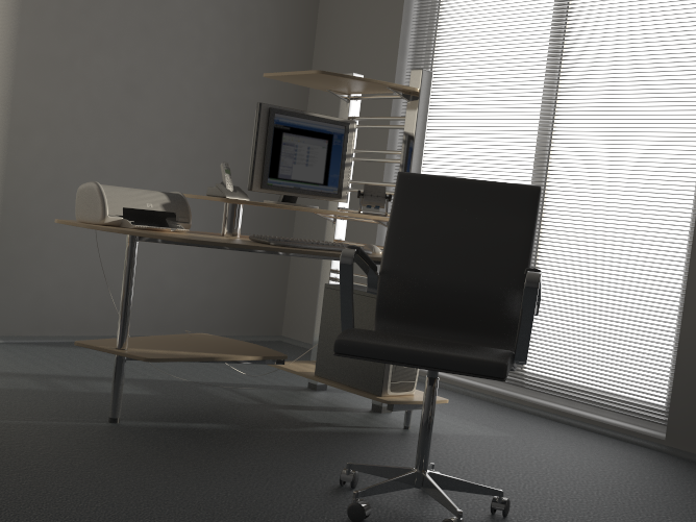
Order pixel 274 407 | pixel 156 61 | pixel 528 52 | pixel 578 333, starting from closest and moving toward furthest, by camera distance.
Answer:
pixel 274 407 → pixel 578 333 → pixel 528 52 → pixel 156 61

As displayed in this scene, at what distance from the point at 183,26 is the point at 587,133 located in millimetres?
2406

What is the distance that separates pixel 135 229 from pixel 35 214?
5.69 feet

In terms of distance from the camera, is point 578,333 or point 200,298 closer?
point 578,333

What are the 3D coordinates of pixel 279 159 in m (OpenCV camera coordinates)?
(-0.29, -0.44, 3.99)

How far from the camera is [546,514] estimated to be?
295 centimetres

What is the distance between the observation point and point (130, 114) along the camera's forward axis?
5262 mm

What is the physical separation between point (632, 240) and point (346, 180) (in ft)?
4.69

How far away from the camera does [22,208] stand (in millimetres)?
4913

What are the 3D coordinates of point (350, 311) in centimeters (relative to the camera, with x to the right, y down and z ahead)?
(1, 15, 277)

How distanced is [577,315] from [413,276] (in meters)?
1.77

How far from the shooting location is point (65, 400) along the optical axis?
3747 millimetres

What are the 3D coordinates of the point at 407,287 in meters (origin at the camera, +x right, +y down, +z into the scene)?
(0.20, 0.09, 3.03)

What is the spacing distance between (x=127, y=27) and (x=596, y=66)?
8.41 feet

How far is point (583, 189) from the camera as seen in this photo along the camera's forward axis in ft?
15.4

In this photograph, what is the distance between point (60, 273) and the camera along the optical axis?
5092mm

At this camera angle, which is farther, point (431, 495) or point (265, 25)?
point (265, 25)

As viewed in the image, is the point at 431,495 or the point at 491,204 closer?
the point at 431,495

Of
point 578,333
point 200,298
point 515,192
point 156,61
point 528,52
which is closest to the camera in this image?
point 515,192

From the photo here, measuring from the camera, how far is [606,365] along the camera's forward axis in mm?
4531

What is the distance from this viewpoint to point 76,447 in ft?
10.2

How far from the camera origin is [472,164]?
5.25 metres

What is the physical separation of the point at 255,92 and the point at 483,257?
3178mm
